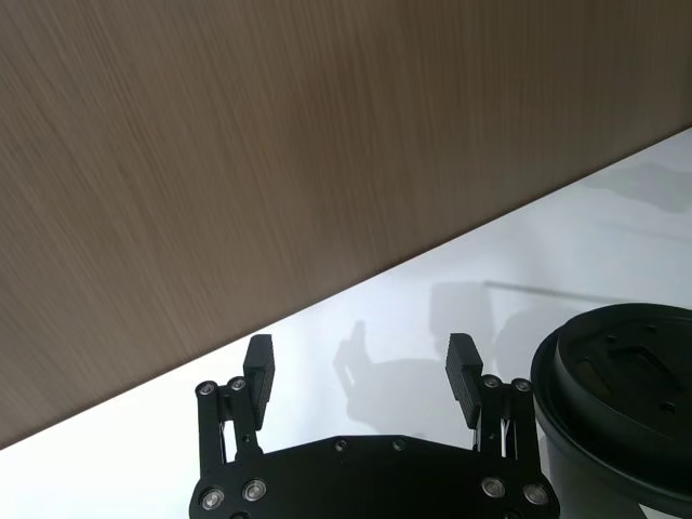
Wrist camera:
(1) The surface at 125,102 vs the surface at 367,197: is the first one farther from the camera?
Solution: No
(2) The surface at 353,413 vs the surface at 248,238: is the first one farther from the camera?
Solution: No
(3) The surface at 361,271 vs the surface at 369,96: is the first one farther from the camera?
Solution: Yes
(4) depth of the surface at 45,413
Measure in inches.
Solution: 13.4
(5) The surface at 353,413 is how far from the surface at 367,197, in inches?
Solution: 7.8
